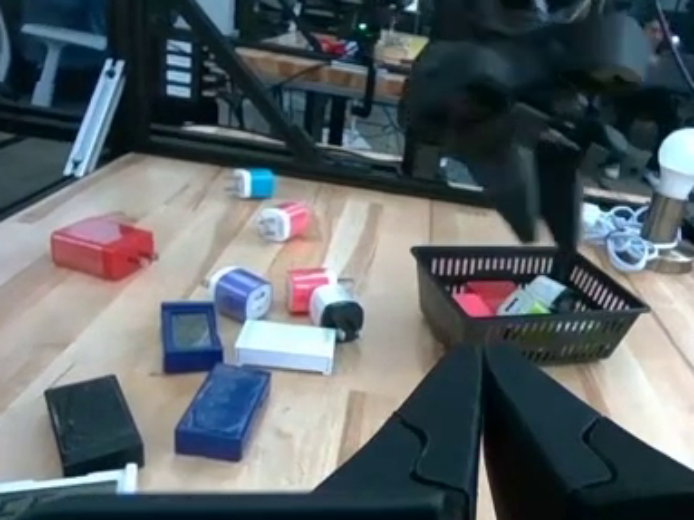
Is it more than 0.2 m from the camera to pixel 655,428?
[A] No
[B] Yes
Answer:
[B]
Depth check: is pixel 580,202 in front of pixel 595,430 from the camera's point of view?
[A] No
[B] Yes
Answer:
[A]
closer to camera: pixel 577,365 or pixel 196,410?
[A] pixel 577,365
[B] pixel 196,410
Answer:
[B]
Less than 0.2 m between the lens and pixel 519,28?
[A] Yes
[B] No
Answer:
[B]
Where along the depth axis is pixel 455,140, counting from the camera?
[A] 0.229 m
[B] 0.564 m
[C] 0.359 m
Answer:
[C]
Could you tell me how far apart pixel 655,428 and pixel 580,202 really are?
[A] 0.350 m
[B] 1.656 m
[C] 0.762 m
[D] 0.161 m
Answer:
[D]
